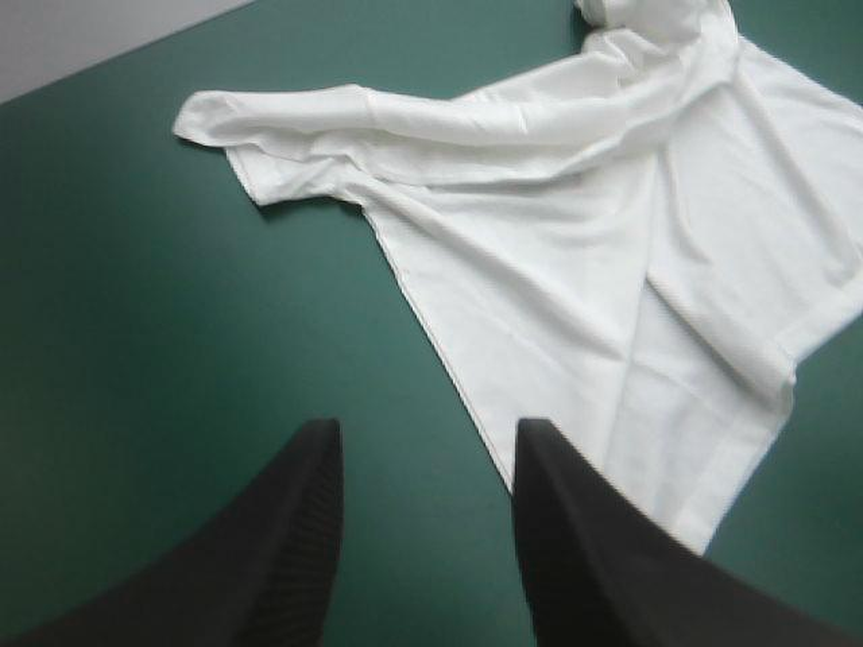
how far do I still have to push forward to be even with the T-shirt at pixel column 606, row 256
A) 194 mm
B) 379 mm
B)
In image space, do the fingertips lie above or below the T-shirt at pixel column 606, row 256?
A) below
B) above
A)
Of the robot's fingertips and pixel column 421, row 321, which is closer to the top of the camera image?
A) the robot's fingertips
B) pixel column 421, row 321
B)
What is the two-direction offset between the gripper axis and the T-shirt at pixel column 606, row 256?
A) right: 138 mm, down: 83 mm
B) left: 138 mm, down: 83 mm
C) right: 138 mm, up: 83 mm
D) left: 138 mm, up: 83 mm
A)
